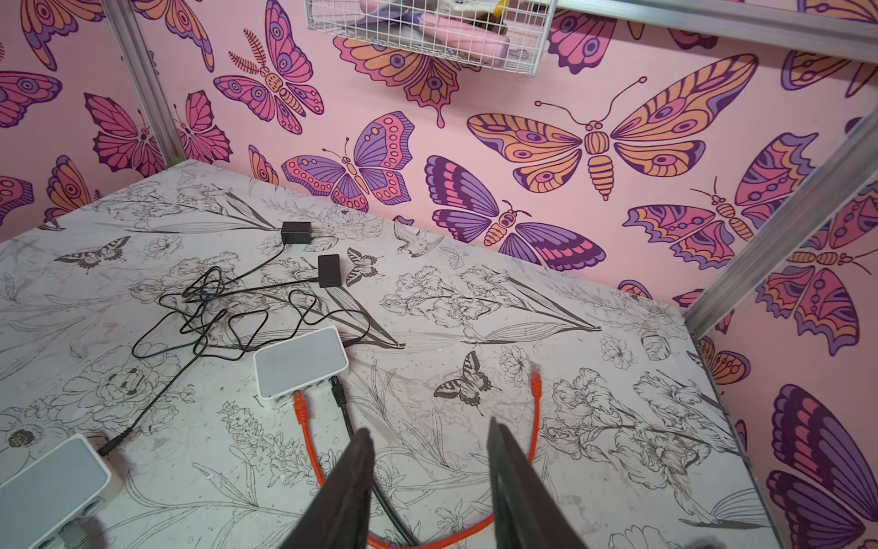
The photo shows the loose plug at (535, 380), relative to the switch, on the right.
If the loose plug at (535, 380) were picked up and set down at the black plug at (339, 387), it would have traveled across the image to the left.
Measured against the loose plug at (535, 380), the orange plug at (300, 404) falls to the left in the image.
